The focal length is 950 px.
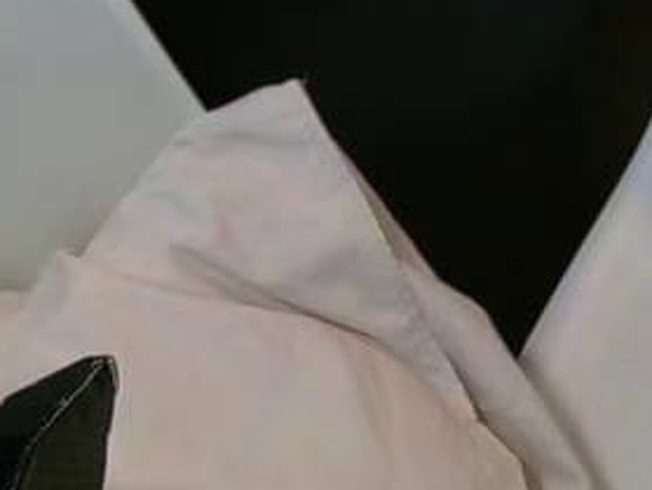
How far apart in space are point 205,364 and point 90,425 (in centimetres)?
34.9

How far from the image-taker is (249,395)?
43.6 centimetres

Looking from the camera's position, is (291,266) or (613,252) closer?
(291,266)

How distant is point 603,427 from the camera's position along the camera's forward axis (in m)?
0.576

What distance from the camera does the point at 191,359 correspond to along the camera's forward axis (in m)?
0.449

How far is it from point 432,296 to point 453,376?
43mm

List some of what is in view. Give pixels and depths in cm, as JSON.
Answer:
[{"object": "pillow", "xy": [249, 488], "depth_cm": 41.2}]

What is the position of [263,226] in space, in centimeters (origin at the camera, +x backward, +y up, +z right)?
(-47.8, 0.9, -3.1)

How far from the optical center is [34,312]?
0.493 metres

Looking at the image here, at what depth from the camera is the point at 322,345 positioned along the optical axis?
1.473ft

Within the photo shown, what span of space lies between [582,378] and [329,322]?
8.59 inches

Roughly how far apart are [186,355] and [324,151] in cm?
12.2

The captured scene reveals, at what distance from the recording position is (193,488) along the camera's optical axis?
1.361 ft

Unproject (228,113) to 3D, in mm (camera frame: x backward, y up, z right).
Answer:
(-501, 68, -51)

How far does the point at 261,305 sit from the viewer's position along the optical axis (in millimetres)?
469

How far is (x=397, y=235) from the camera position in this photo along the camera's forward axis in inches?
19.33
